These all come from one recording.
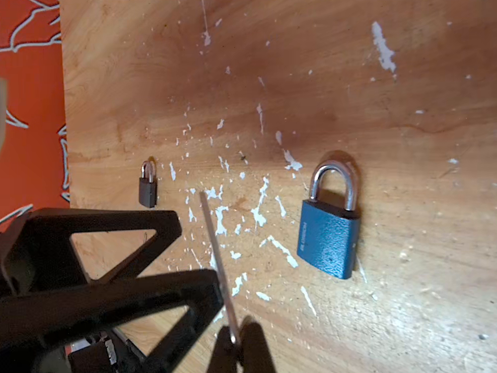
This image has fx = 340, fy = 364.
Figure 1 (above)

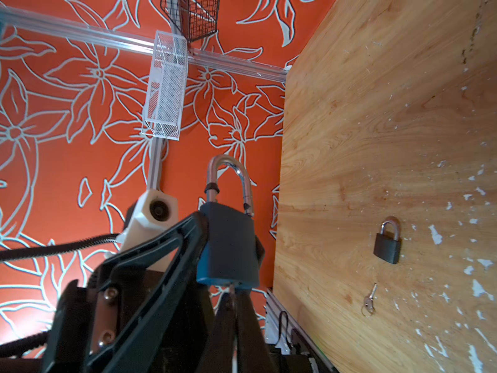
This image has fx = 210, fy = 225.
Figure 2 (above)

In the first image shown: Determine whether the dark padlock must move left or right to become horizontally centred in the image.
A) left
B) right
B
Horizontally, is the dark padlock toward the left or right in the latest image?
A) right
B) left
A
